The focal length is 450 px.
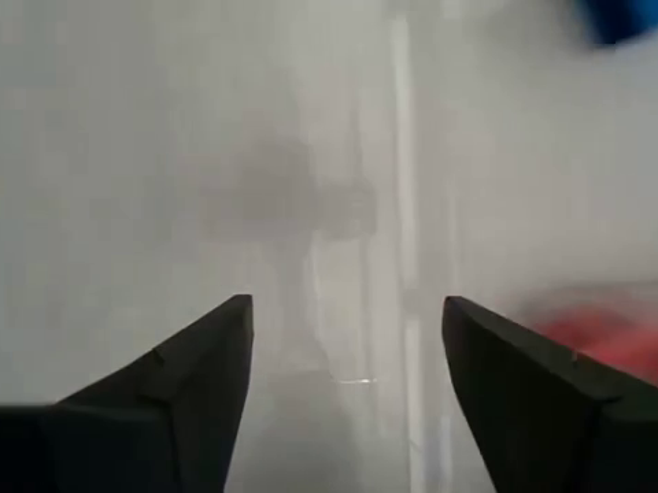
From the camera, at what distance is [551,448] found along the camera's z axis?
0.070 meters

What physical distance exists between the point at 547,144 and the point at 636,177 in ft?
0.194

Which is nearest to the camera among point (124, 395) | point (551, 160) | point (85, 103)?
point (124, 395)

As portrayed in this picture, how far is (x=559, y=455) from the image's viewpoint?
0.225 feet

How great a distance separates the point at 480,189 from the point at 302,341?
138 mm

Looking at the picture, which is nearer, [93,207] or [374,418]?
[93,207]

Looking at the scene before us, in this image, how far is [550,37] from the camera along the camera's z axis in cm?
25.3

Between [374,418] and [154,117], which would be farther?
[374,418]

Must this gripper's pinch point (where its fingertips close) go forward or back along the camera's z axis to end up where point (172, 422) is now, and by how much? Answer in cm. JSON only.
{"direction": "back", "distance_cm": 5.3}

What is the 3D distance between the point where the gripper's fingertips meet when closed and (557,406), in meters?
0.051

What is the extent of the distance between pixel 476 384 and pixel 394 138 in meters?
0.184

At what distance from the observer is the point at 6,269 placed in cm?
24.4

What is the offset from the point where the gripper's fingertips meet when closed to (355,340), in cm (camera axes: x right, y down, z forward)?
(1.1, 3.8, 16.1)

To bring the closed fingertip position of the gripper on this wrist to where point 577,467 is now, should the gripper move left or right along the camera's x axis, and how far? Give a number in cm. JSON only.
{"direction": "right", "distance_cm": 3.1}

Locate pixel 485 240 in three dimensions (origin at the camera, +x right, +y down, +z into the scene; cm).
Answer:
(9.2, -0.4, 26.8)

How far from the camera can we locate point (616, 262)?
279mm

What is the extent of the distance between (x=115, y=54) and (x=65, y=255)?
11.5 centimetres

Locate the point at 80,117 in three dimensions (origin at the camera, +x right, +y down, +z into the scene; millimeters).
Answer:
(-136, -71, 235)

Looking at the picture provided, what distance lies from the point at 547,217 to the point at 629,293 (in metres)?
0.074

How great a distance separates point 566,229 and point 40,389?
0.330m

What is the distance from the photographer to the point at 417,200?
10.26 inches

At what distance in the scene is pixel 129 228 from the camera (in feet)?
0.811

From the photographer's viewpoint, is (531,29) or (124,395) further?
(531,29)

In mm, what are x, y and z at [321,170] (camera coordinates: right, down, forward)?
(-5, -43, 253)

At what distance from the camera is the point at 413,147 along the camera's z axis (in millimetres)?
255

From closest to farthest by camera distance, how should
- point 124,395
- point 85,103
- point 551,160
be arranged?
point 124,395 → point 85,103 → point 551,160

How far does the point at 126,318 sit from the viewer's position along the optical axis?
0.255m
